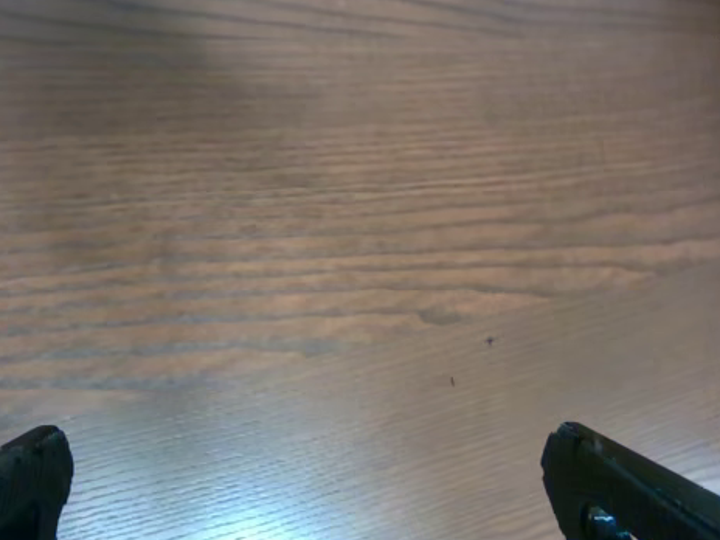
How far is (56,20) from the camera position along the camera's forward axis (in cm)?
25.1

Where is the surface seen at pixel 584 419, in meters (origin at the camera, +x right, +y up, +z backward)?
(0.157, -0.106, -0.370)

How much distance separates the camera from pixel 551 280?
0.369 m

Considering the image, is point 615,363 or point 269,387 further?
point 615,363

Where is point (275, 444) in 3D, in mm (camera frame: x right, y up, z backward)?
(-48, -98, -279)

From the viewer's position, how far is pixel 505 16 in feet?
1.230

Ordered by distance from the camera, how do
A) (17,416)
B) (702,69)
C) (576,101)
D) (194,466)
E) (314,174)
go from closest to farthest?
(17,416)
(194,466)
(314,174)
(576,101)
(702,69)

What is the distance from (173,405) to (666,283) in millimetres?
377

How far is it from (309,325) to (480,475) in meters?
0.151

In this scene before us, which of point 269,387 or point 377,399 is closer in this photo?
point 269,387

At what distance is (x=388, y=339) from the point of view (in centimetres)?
31.4

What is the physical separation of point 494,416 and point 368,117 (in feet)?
0.691

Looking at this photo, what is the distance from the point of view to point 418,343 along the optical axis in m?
0.322

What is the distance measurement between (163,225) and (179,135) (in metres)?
0.052

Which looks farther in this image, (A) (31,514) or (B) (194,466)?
(B) (194,466)

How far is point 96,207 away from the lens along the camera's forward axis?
25.2 cm

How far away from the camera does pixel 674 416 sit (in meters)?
0.406

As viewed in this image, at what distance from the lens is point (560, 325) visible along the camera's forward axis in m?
0.369

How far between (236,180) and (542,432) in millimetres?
262

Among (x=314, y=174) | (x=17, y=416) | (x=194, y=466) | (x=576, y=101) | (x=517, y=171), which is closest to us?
(x=17, y=416)

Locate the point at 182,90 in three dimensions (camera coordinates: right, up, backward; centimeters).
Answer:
(-10.0, 10.1, -27.5)

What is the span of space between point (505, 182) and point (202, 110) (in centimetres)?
20.8

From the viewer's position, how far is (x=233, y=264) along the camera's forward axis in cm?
27.9
